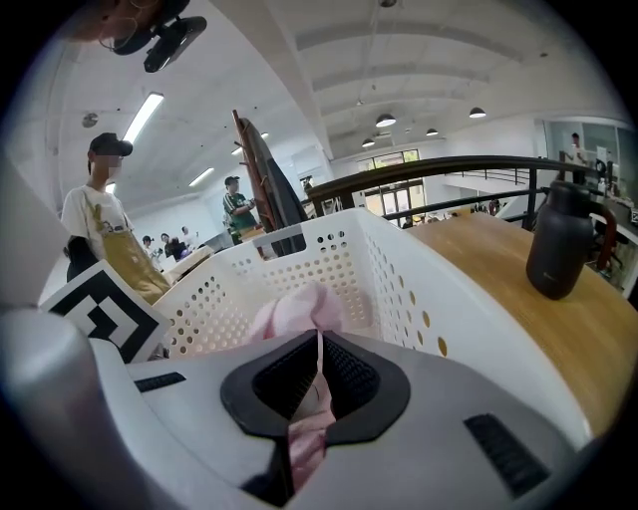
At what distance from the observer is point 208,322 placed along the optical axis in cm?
17.4

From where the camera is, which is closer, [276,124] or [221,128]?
[221,128]

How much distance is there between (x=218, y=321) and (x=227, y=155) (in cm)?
550.3

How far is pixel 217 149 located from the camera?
349.3 cm

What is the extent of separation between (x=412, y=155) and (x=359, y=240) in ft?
25.155

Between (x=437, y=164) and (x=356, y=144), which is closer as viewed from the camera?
(x=437, y=164)

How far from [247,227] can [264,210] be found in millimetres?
1338

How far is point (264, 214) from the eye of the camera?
3.219ft

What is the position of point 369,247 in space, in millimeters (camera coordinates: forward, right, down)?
(174, 57, -6)

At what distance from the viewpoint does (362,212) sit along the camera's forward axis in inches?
6.60

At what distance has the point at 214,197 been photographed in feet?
15.458

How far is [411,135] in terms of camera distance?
4.654 metres

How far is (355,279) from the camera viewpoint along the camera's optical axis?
21.7 cm

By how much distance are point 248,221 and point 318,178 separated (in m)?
4.016

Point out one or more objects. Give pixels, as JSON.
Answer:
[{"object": "dark bottle", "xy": [557, 244]}]

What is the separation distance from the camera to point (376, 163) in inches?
219.66

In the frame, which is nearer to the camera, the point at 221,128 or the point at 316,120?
the point at 316,120

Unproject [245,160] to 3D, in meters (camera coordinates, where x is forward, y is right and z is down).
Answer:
(0.836, -0.501, -0.608)
